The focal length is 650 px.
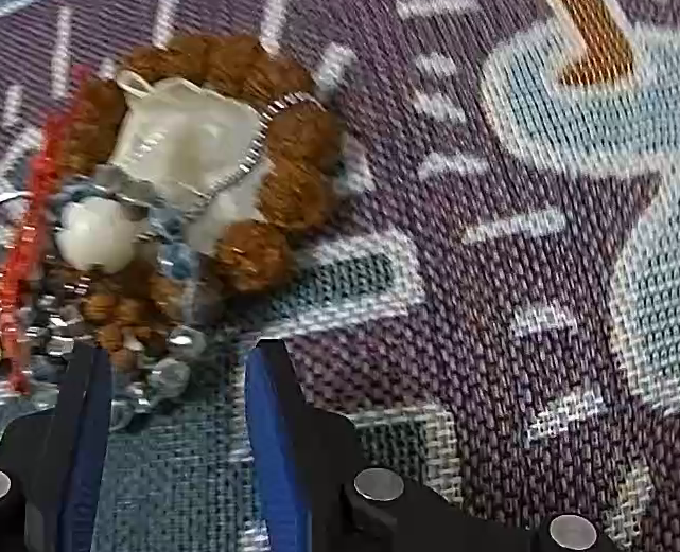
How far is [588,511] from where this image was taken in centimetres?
12.4

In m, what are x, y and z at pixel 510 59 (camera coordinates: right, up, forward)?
(0.051, 0.059, 0.175)

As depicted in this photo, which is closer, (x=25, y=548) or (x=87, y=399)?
(x=25, y=548)

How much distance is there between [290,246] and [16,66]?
15.7 centimetres

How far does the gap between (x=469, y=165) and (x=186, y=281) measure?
0.077 m

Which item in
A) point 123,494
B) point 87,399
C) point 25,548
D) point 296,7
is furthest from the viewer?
point 296,7

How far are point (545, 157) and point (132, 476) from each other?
129 millimetres

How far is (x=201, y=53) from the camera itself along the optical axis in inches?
7.02

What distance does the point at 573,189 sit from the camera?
0.155 metres

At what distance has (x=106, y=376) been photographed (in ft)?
0.352

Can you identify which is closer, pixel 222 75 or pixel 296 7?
pixel 222 75

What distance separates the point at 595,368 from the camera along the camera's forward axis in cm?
13.7

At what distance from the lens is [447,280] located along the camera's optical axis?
0.154 m

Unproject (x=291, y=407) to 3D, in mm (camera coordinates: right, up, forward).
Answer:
(-7, -20, 101)

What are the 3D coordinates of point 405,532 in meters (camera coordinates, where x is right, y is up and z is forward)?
(0.009, -0.032, 0.077)

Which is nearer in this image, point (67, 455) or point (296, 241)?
point (67, 455)

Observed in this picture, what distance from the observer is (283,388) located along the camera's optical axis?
10.5 cm

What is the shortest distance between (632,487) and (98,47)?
0.223m

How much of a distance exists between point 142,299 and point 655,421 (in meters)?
0.120

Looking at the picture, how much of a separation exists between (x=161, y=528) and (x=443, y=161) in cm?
11.4

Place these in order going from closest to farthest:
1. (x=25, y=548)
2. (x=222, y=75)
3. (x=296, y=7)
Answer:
(x=25, y=548) < (x=222, y=75) < (x=296, y=7)

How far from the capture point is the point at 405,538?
76 millimetres

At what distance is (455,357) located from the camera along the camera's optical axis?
146mm
